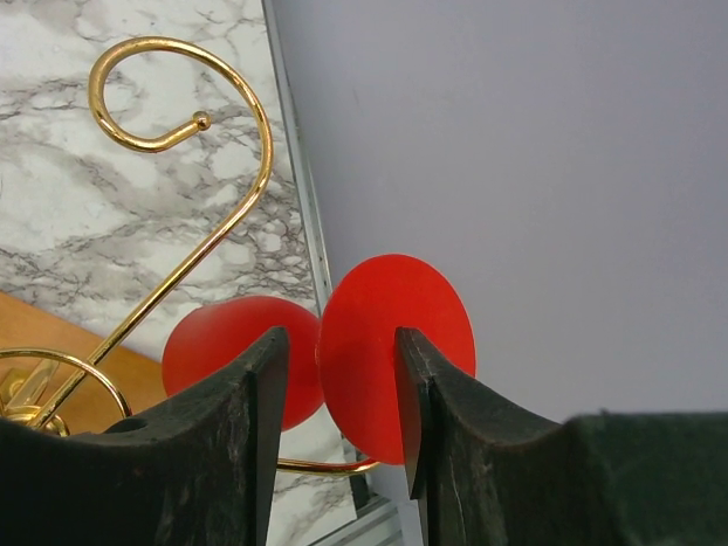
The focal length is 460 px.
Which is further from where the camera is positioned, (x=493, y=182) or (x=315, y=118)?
(x=315, y=118)

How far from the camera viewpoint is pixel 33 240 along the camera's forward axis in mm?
386

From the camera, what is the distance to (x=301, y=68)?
587 millimetres

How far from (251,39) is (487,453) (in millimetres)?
587

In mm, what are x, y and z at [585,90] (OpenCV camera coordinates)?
(156, -128, 323)

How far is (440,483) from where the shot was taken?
69 millimetres

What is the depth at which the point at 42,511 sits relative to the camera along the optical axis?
36 millimetres

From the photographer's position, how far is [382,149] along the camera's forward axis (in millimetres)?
498

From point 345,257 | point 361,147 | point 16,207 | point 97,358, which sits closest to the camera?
point 97,358

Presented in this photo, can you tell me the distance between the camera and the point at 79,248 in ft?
1.330

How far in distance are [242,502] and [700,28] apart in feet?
1.107

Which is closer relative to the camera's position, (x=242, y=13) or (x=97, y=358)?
(x=97, y=358)

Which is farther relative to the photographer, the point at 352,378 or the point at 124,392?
the point at 124,392

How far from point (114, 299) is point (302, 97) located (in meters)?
0.341

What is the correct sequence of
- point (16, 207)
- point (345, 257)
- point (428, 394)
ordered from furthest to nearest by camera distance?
point (345, 257) > point (16, 207) > point (428, 394)

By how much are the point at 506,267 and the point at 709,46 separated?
19.9 centimetres

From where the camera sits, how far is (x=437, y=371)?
0.102 m

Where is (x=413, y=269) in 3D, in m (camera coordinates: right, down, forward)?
(0.019, -0.001, 0.174)

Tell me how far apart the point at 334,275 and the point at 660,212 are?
14.86 inches

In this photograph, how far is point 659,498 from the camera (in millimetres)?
31

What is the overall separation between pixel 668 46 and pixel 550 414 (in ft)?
0.922

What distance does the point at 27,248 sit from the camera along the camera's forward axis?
0.383 m

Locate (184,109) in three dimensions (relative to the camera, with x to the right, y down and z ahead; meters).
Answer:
(-0.187, -0.170, 0.477)
